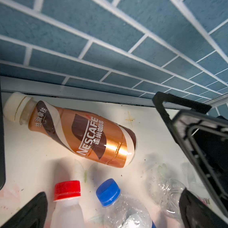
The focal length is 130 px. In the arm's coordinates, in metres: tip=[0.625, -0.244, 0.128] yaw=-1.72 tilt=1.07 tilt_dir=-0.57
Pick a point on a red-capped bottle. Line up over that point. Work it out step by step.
Red-capped bottle: pixel (67, 195)
Where the gripper would land: (67, 195)
Offset right in the image ≈ 0.000 m
Offset up in the image ≈ 0.000 m
Image right, in the arm's axes = (cos(yaw), sin(yaw)) = (cos(-1.72), sin(-1.72)) = (-0.149, -0.989)
Image up, in the arm's axes = (-sin(yaw), cos(yaw)) = (0.989, -0.149)
Move = offset right · image right + offset up · image up = 0.000 · (-0.149, -0.989) + 0.000 · (0.989, -0.149) = (0.000, 0.000) m
New position = tip + move = (0.625, -0.244) + (0.000, 0.000) = (0.625, -0.244) m
Length of the move = √(0.000² + 0.000²) = 0.000 m
Lined up before the move (within 0.02 m)? 0.000 < 0.02, so yes
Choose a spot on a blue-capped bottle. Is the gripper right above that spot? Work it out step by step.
Blue-capped bottle: pixel (108, 192)
Where the gripper would land: (67, 195)
Offset right in the image ≈ 0.051 m
Offset up in the image ≈ 0.003 m
Image right, in the arm's axes = (cos(yaw), sin(yaw)) = (cos(-1.72), sin(-1.72)) = (-0.149, -0.989)
Image up, in the arm's axes = (-sin(yaw), cos(yaw)) = (0.989, -0.149)
Move = offset right · image right + offset up · image up = 0.051 · (-0.149, -0.989) + 0.003 · (0.989, -0.149) = (-0.005, -0.051) m
New position = tip + move = (0.625, -0.244) + (-0.005, -0.051) = (0.620, -0.295) m
Length of the move = √((-0.005)² + (-0.051)²) = 0.051 m
Lined up (within 0.02 m)? 0.051 ≥ 0.02, so no
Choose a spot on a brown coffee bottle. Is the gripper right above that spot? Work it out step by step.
Brown coffee bottle: pixel (79, 135)
Where the gripper would land: (67, 195)
Offset right in the image ≈ -0.003 m
Offset up in the image ≈ 0.059 m
Image right, in the arm's axes = (cos(yaw), sin(yaw)) = (cos(-1.72), sin(-1.72)) = (-0.149, -0.989)
Image up, in the arm's axes = (-sin(yaw), cos(yaw)) = (0.989, -0.149)
Move = offset right · image right + offset up · image up = -0.003 · (-0.149, -0.989) + 0.059 · (0.989, -0.149) = (0.059, -0.006) m
New position = tip + move = (0.625, -0.244) + (0.059, -0.006) = (0.684, -0.250) m
Length of the move = √(0.059² + (-0.006)²) = 0.059 m
Lined up (within 0.02 m)? 0.059 ≥ 0.02, so no
